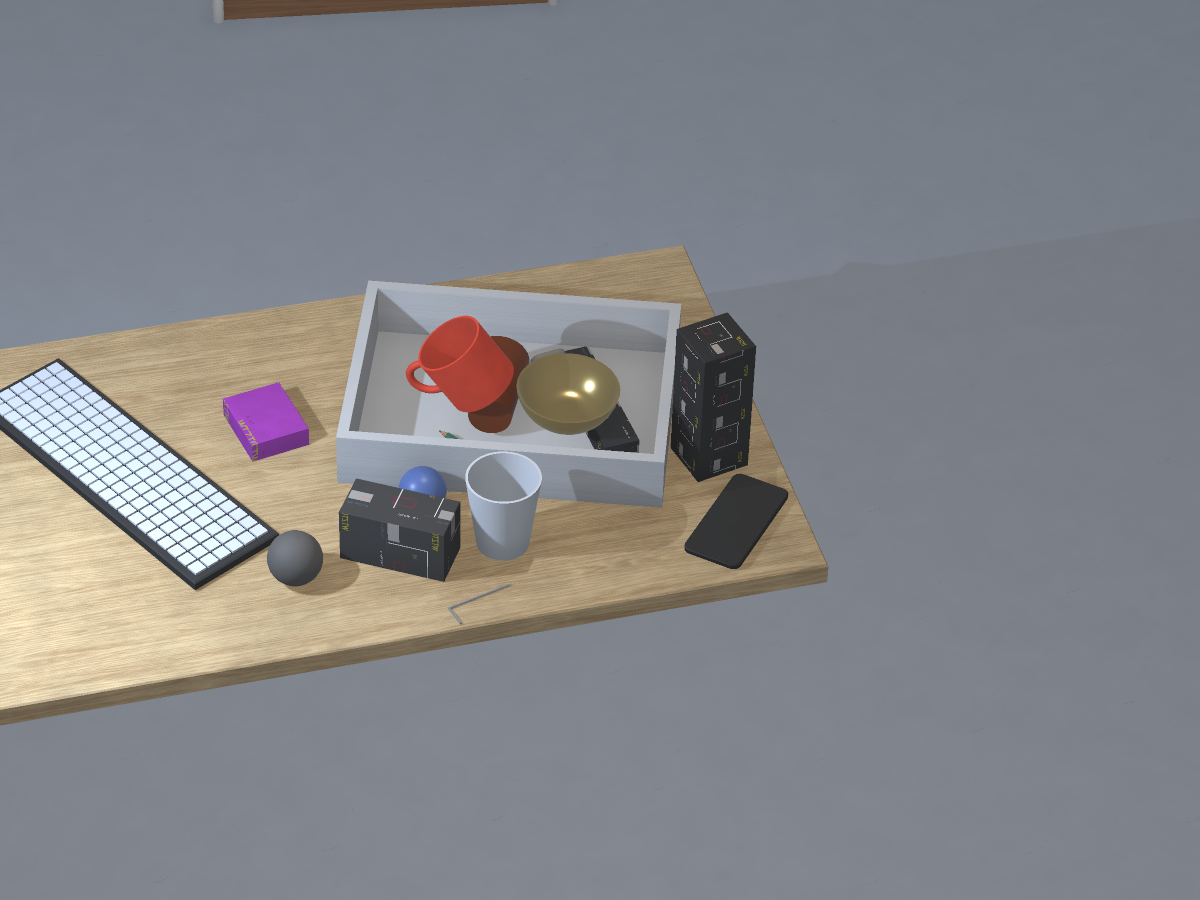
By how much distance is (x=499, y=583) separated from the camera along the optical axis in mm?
4433

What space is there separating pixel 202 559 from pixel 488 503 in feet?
1.15

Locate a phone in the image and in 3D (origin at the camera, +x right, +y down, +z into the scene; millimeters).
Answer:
(736,521), at (166, 87, 4512)

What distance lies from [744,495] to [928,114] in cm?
174.1

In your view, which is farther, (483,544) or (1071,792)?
(1071,792)

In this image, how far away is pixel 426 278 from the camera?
5789 mm

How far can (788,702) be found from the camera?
5131 mm

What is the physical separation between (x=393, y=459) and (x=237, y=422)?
214 millimetres

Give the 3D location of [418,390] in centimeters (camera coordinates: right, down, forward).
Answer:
(-22.9, -7.5, 468.2)

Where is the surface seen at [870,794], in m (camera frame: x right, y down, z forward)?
(0.365, 0.465, 5.008)

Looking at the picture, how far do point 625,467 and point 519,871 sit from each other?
2.220 ft

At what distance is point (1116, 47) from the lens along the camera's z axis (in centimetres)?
628.8

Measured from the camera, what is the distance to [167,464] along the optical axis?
454.8 cm

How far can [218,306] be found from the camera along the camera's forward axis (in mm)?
5726

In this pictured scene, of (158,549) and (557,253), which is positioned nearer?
(158,549)

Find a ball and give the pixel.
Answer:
(295,558)

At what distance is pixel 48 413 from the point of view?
181.56 inches

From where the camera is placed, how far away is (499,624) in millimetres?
4387

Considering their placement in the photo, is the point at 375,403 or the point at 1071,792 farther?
the point at 1071,792
